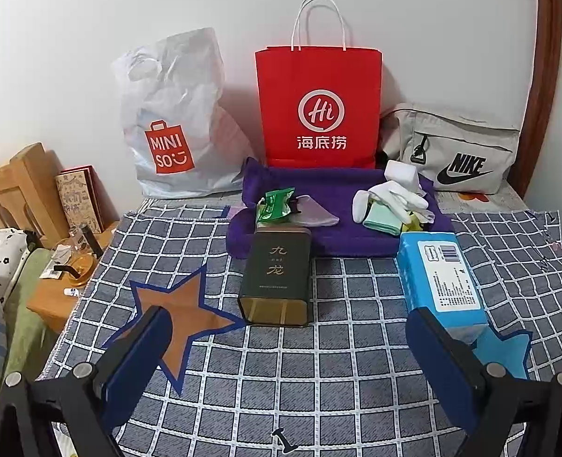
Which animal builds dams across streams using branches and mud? The beaver
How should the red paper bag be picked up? Lift it gently by the white handles at the top so the paper doesn't crease or tear.
How far off is point (139, 166) from whoever took this picture? Round it. 52 cm
For point (514, 193) and the checked cloth at (340, 394), which is farther from the camera? point (514, 193)
Which is the closer of the two, point (214, 37) or point (321, 192)? point (214, 37)
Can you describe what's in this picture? A table with a checked cloth holds a white plastic bag, a red paper bag, a pale Nike bag, a purple tray with small items in it, a dark box and a blue box, with open gripper fingers in front.
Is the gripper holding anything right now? No, its fingers are open and there is nothing between them.
Point (59, 262) or point (254, 375): which one is farther away from the camera? point (59, 262)
